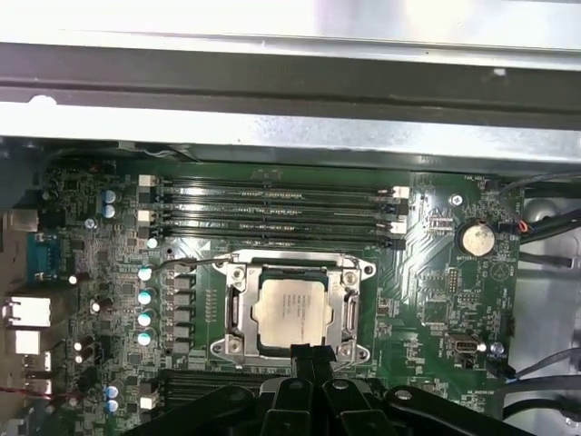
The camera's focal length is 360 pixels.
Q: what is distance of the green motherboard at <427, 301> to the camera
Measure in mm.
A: Estimated at 233 millimeters.
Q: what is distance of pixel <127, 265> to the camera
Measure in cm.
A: 23.1 centimeters.
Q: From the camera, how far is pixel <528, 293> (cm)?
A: Pixel <528, 293> sits about 24.7 centimeters away.
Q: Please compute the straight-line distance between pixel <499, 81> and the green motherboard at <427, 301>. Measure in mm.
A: approx 184 millimeters
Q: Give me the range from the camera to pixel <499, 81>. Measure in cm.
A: 7.4 centimeters, roughly.
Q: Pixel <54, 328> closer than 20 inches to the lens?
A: Yes.
